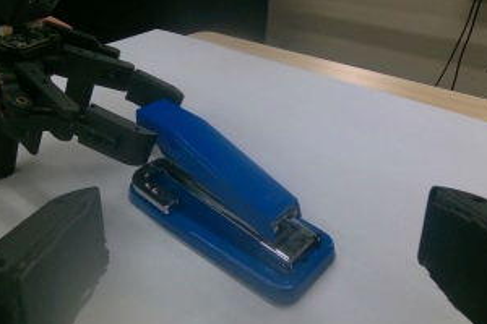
I'd like to know the width of the blue stapler.
Answer: 58 mm.
Looking at this photo, what's the depth of the blue stapler?
Answer: 202 mm.
